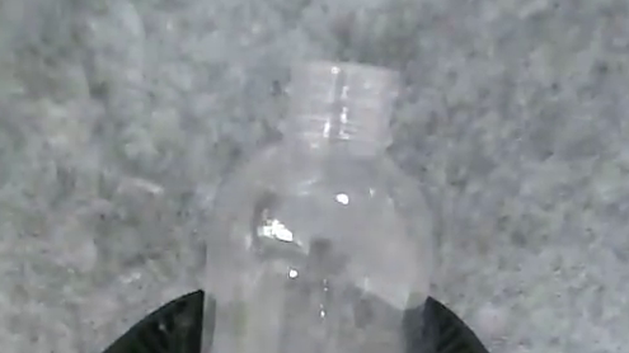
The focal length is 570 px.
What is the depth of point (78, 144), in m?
0.117
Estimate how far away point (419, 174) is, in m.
0.124
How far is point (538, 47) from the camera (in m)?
0.118
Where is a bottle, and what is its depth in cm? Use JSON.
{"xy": [320, 236], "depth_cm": 11.9}
